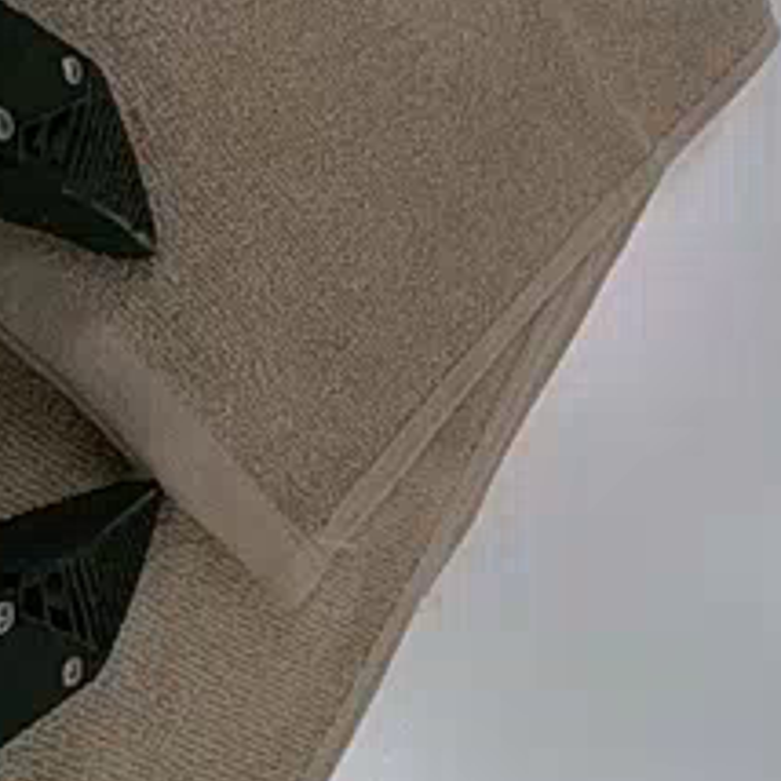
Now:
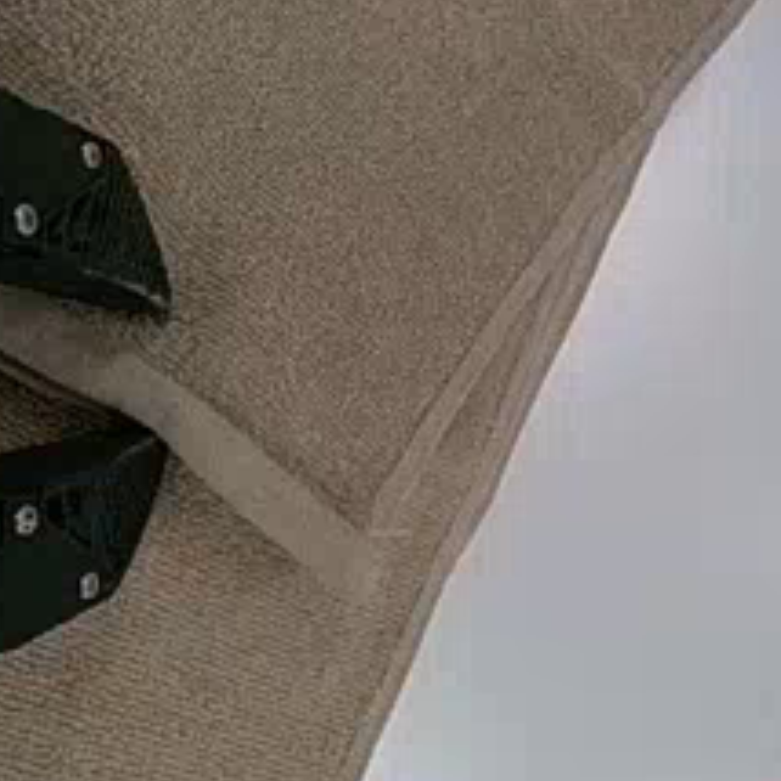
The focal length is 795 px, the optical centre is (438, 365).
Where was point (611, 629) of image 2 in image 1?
[640, 659]
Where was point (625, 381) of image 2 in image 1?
[648, 418]
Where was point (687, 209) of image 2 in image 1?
[701, 252]
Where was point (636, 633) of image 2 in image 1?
[664, 662]
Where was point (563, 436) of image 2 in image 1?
[593, 473]
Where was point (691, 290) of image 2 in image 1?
[707, 328]
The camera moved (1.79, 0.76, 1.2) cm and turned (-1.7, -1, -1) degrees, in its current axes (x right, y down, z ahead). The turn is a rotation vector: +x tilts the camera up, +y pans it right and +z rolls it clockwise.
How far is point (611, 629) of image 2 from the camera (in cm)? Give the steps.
Match in image 1: (640, 659)
Lens distortion: small
With the camera's turn undone = (640, 659) rotated by (1.7, 1, 1) degrees = (648, 637)
Parallax in x = 648 - 611 = 37 px
Pixels from centre = 648 - 438 = 210 px
Depth = (focal length * move right - pixels from centre * move ahead) / parallax = (795 * 1.79 - 210 * 1.2) / 37 = (1423.05 - 252) / 37 = 1171.05 / 37 = 31.6 cm
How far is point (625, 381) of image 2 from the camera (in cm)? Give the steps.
Match in image 1: (648, 418)
Lens distortion: small
With the camera's turn undone = (648, 418) rotated by (1.7, 1, 1) degrees = (662, 398)
Parallax in x = 662 - 625 = 37 px
Pixels from centre = 662 - 438 = 224 px
Depth = (focal length * move right - pixels from centre * move ahead) / parallax = (795 * 1.79 - 224 * 1.2) / 37 = (1423.05 - 268.8) / 37 = 1154.25 / 37 = 31.2 cm
